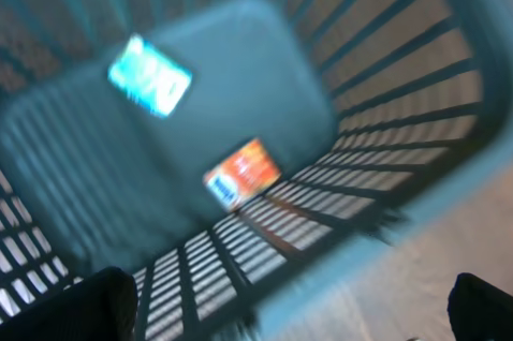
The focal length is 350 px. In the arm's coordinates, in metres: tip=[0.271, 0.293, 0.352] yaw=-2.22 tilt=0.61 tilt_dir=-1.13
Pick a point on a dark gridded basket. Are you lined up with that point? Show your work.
Dark gridded basket: at (398, 35)
Where the gripper would land, going straight down: (203, 214)
Gap right in the picture ≈ 0.154 m
Gap up in the picture ≈ 0.167 m
Picture right, in the arm's axes = (cos(yaw), sin(yaw)) = (cos(-2.22), sin(-2.22)) = (-0.605, -0.797)
Picture up, in the arm's axes = (-sin(yaw), cos(yaw)) = (0.797, -0.605)
Move = gap right · picture right + gap up · picture up = 0.154 · (-0.605, -0.797) + 0.167 · (0.797, -0.605) = (0.040, -0.224) m
New position = tip + move = (0.271, 0.293) + (0.040, -0.224) = (0.311, 0.069) m
Length of the move = √(0.040² + (-0.224)²) = 0.228 m
Lined up (within 0.02 m)? 0.228 ≥ 0.02, so no
